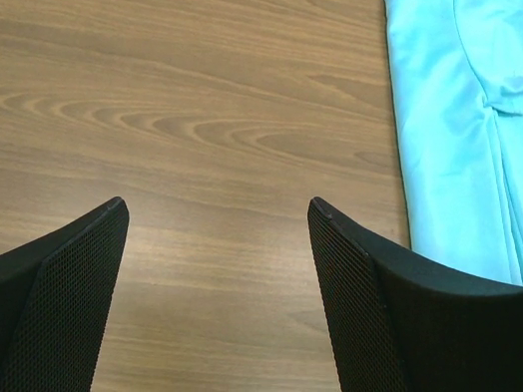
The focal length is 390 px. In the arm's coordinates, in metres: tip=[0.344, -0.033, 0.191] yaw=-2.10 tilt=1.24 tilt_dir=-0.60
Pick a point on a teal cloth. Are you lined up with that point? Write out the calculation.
Teal cloth: pixel (467, 20)
Where the gripper would land if lowered straight down: (181, 257)
Error right in the image ≈ 0.304 m
Error up in the image ≈ 0.261 m
Image right, in the arm's axes = (cos(yaw), sin(yaw)) = (cos(-2.10), sin(-2.10)) = (-0.505, -0.863)
Image up, in the arm's axes = (-sin(yaw), cos(yaw)) = (0.863, -0.505)
Move = error right × image right + error up × image up = 0.304 × (-0.505, -0.863) + 0.261 × (0.863, -0.505) = (0.072, -0.394) m
Goal = tip + move = (0.344, -0.033) + (0.072, -0.394) = (0.416, -0.427) m
Distance to move = √(0.072² + (-0.394)²) = 0.401 m
Lined up (within 0.02 m)? 0.401 ≥ 0.02, so no
